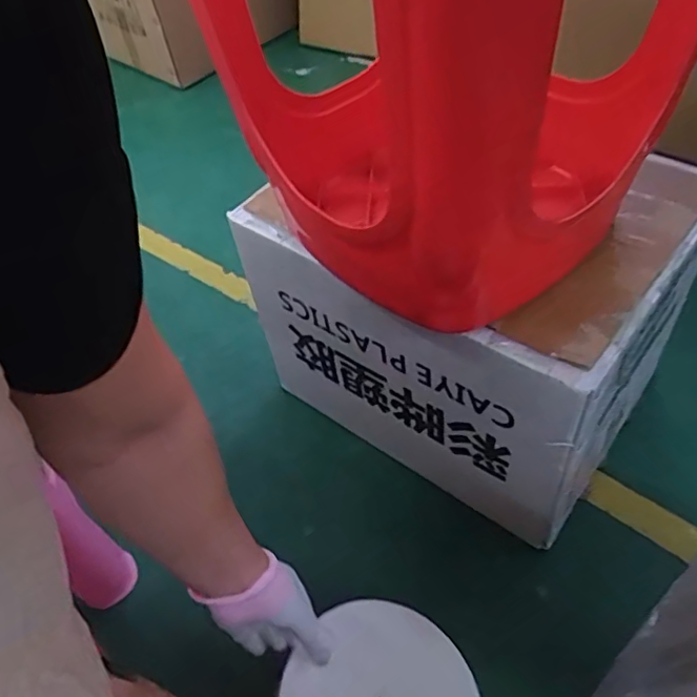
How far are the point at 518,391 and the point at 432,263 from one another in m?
0.15

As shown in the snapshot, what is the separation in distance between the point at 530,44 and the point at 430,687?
573 mm

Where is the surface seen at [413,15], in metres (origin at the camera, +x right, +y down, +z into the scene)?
(0.030, -0.153, 0.286)

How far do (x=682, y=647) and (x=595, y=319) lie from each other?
25.8 cm

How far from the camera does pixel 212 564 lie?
47.0 cm

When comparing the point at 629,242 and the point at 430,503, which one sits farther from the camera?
the point at 430,503

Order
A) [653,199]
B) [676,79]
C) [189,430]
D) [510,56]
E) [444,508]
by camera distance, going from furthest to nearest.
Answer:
[444,508] > [653,199] > [676,79] > [189,430] > [510,56]

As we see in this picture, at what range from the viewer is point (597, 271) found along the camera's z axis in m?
0.57

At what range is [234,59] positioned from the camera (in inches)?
18.77

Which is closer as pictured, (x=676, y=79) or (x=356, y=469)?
(x=676, y=79)

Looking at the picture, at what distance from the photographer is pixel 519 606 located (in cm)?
68.3

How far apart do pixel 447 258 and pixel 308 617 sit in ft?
1.13

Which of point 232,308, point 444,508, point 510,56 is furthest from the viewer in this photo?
point 232,308

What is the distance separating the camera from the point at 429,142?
341mm

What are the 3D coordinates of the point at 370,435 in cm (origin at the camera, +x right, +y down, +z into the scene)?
(2.9, 11.2, 79.6)

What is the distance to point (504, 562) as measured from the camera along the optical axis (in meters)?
0.71

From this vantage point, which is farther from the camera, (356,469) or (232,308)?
(232,308)

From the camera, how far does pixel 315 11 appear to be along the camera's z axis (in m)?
1.52

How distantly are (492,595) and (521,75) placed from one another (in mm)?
566

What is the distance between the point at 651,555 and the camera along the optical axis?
68.3cm

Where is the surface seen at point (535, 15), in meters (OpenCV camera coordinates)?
(0.088, -0.157, 0.292)

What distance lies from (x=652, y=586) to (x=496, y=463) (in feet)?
0.72

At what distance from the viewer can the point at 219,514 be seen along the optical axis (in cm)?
44.4
